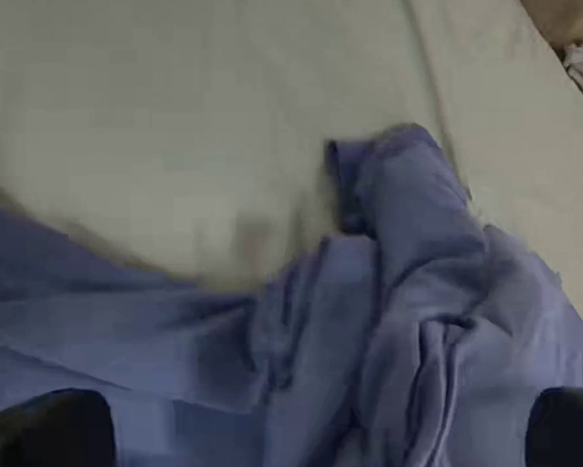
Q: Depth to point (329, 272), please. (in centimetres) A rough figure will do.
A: 20 cm or so.
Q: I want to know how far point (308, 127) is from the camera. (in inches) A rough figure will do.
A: Depth: 10 in.
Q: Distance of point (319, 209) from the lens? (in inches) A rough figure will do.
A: 9 in from the camera.
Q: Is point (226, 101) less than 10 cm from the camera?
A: no
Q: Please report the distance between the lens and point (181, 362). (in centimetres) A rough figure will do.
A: About 18 cm.
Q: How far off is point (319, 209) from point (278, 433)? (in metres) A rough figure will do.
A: Close to 0.14 m.
